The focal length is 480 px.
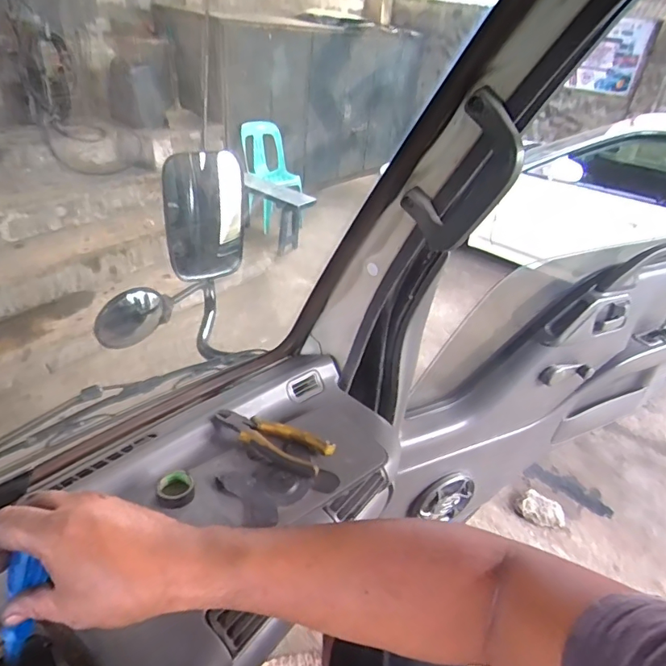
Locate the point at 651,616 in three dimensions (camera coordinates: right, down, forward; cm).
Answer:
(17.0, 15.1, 25.6)

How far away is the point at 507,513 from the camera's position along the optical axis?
2170 millimetres

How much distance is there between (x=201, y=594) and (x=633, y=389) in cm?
128.4

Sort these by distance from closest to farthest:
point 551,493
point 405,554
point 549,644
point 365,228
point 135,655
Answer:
point 549,644 < point 405,554 < point 135,655 < point 365,228 < point 551,493

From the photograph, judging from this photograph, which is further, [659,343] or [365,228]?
[659,343]

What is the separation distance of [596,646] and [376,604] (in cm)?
13.7

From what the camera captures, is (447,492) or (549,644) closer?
(549,644)

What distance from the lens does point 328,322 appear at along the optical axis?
0.768m

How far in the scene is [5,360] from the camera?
2.313 m

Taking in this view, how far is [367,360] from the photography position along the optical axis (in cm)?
81.5

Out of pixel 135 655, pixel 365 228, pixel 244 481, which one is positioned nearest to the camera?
pixel 135 655

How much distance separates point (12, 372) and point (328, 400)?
2.228 m

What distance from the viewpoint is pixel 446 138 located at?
51.4 centimetres

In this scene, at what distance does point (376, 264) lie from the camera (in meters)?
0.656

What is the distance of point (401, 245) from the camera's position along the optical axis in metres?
0.618

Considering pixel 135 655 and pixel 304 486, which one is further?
pixel 304 486

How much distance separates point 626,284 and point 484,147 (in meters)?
0.772

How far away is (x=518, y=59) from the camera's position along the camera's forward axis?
1.409ft

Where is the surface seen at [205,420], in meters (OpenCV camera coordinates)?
(-0.167, 0.114, 0.626)

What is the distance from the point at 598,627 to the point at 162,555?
0.895 ft

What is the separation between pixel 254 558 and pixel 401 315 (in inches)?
20.55

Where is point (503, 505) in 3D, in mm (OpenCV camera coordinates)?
(779, 790, 2190)

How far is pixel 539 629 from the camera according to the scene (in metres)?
0.289
